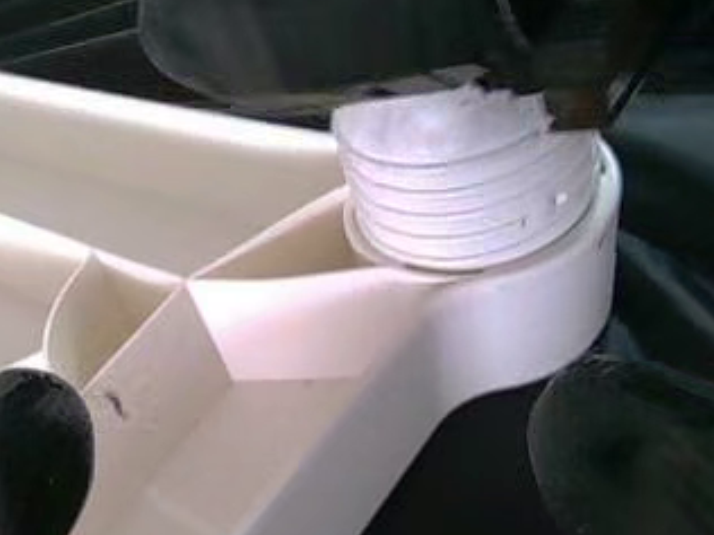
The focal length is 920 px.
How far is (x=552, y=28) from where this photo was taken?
122mm

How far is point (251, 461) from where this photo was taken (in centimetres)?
20.8

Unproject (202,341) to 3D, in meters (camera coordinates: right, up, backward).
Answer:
(-0.036, -0.017, -0.212)

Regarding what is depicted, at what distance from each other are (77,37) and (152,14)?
0.883 ft

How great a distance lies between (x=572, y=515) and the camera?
9.8 cm

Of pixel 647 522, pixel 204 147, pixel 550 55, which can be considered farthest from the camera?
pixel 204 147

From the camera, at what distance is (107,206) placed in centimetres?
28.8

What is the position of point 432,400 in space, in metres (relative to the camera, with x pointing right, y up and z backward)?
(0.016, -0.029, -0.204)

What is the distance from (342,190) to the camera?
0.215 meters

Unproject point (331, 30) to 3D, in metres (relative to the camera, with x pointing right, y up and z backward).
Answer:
(-0.004, 0.031, -0.126)

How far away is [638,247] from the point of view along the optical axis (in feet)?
0.779

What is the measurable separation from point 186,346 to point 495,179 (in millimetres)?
79

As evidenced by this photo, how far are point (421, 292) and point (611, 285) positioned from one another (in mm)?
49

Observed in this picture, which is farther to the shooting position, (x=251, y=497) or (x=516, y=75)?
(x=251, y=497)

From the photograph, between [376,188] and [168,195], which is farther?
[168,195]

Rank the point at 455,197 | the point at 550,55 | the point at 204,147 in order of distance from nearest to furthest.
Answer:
the point at 550,55, the point at 455,197, the point at 204,147

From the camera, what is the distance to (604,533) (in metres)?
0.091

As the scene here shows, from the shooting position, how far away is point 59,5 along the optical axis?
41.6 centimetres

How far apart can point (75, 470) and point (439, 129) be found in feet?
0.327

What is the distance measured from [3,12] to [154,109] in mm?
204

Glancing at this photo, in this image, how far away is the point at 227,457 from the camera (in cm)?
21.0

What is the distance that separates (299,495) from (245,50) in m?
0.081

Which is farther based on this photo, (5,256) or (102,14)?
(102,14)
